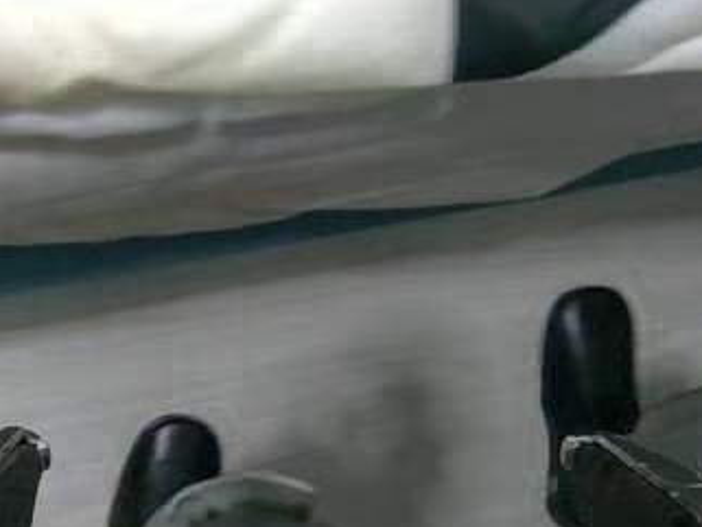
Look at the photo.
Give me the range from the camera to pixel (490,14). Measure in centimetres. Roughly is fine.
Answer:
The depth is 19 cm.
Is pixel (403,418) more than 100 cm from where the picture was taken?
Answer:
no
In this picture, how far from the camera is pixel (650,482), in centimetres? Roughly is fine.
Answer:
Roughly 9 cm from the viewpoint.
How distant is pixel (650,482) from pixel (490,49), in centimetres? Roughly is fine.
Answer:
Around 12 cm, point to point.
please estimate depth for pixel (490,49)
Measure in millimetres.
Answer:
Its depth is about 198 mm.
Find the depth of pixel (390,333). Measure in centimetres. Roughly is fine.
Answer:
Close to 68 cm.
